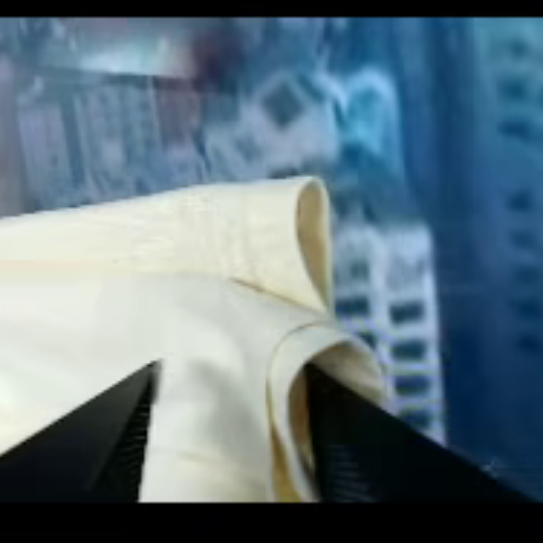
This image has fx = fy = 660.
Is the distance from the camera to the surface at 116,475 smaller than the distance from the camera to the surface at 469,376?
Answer:
yes
Distance between the surface at 374,122 and the surface at 452,371 please
A rough figure will do.
Answer:
roughly 8 cm
What's the distance to the surface at 116,454 from the camera position? A rough figure will do.
Answer:
roughly 14 cm
